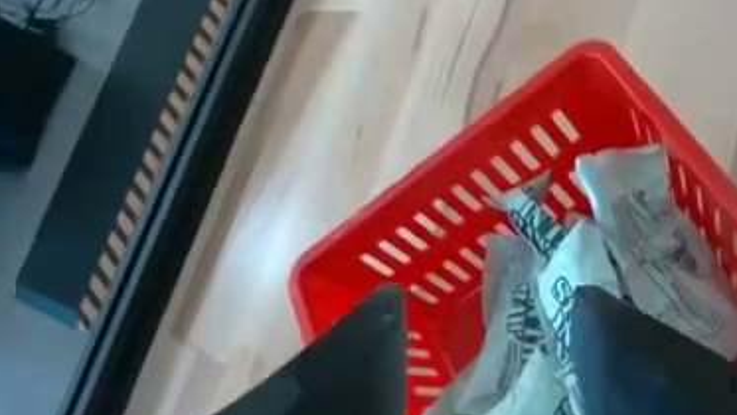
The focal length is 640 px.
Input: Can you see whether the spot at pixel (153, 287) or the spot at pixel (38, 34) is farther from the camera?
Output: the spot at pixel (38, 34)
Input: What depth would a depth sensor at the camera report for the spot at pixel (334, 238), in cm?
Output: about 18.7 centimeters
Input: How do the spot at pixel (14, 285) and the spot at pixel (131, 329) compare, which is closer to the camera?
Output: the spot at pixel (131, 329)
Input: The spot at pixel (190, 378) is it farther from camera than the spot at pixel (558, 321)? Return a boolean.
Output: true
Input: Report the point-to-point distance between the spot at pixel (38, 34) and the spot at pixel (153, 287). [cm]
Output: about 238.3 centimeters
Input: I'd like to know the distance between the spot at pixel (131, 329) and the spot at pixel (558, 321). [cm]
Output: about 22.2 centimeters
